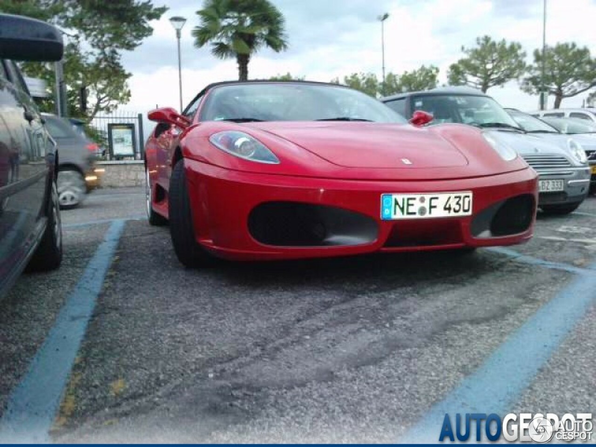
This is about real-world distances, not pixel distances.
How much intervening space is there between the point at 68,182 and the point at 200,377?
698 centimetres

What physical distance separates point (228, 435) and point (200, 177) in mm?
1588

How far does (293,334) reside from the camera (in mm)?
2152

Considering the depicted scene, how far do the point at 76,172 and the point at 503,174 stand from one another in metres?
6.58

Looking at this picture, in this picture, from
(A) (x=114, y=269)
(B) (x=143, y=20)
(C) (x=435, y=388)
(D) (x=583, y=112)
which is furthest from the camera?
(B) (x=143, y=20)

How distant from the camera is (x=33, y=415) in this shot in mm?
1545

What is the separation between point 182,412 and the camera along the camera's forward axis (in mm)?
1541

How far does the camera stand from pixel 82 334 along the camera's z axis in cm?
219

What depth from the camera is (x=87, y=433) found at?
144 cm

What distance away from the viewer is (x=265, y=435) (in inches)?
56.0

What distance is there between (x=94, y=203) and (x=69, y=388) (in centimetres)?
746

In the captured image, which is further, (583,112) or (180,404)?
(583,112)

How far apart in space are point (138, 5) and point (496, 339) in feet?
67.3

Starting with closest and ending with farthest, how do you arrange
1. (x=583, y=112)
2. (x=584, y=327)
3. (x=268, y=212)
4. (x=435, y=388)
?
(x=435, y=388)
(x=584, y=327)
(x=268, y=212)
(x=583, y=112)

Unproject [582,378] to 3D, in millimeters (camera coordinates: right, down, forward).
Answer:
(797, 434, 1751)

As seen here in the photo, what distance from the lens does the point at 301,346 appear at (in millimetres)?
2025

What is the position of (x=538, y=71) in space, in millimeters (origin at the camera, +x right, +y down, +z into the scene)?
(18525, -11674, 48125)

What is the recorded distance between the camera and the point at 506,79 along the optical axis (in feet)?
168

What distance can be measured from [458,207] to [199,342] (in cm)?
133

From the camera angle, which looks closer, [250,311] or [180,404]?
[180,404]

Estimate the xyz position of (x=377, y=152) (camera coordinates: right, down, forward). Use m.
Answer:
(0.37, -0.33, 2.87)

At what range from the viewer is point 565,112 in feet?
39.9

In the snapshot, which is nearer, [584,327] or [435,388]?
[435,388]
